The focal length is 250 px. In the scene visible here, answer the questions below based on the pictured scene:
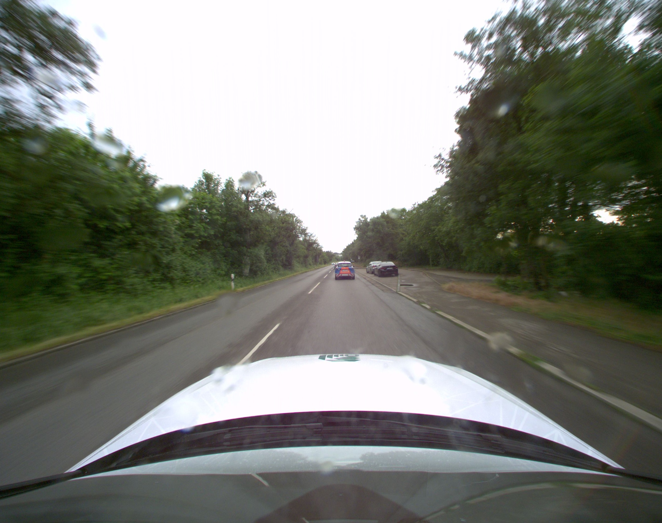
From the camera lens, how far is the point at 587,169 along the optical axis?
498cm

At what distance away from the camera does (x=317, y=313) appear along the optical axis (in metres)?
7.40

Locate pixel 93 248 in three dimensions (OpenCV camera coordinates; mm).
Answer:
(-11354, -526, 11622)

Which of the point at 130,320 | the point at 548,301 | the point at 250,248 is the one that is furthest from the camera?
the point at 250,248

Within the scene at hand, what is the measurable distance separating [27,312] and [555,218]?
16.7 metres

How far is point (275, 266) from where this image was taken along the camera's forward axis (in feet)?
110

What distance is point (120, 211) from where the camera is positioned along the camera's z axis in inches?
439

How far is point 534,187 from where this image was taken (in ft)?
28.7

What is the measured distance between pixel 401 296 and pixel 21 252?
12.8m

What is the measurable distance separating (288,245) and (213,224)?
21706 mm

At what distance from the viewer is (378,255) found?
54.3 m

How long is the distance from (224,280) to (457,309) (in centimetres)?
1743

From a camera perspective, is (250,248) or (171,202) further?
(250,248)

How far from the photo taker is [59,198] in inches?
299

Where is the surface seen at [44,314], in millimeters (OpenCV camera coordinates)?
(-8449, 1568, 7198)

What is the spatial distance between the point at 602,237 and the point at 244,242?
22.5m

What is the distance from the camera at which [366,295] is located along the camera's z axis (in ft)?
36.3

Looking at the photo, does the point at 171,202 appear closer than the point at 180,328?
No

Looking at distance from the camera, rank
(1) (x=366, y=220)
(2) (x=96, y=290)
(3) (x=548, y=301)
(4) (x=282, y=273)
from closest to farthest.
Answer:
(3) (x=548, y=301) → (2) (x=96, y=290) → (4) (x=282, y=273) → (1) (x=366, y=220)

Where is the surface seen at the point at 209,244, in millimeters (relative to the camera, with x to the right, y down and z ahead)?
(-10356, -1295, 20279)

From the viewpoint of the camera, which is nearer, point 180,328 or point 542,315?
point 542,315

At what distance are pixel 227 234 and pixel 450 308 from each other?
19436 millimetres

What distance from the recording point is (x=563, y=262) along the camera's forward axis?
687 cm
